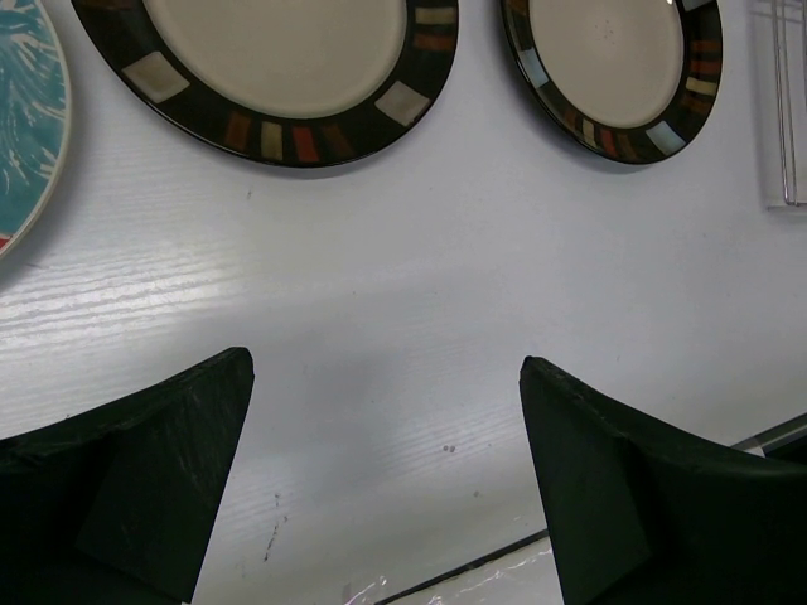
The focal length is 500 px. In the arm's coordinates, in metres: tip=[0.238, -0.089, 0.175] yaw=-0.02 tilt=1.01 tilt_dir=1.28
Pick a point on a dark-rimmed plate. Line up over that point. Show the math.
Dark-rimmed plate: at (121, 28)
Spot straight below the gripper: (289, 351)
Gap right in the picture ~ -0.094 m
Gap up in the picture ~ 0.167 m
Picture right, in the arm's axes = (cos(yaw), sin(yaw)) = (cos(-0.02), sin(-0.02)) = (1.000, -0.020)
Picture up, in the arm's axes = (-sin(yaw), cos(yaw)) = (0.020, 1.000)
Move = gap right * picture right + gap up * picture up = -0.094 * (1.000, -0.020) + 0.167 * (0.020, 1.000) = (-0.091, 0.169) m
Target = tip + move = (0.238, -0.089) + (-0.091, 0.169) = (0.147, 0.080) m
Length of the move = sqrt((-0.091)**2 + 0.169**2) = 0.192 m
Lined up before the move (within 0.02 m)? 0.192 >= 0.02, so no
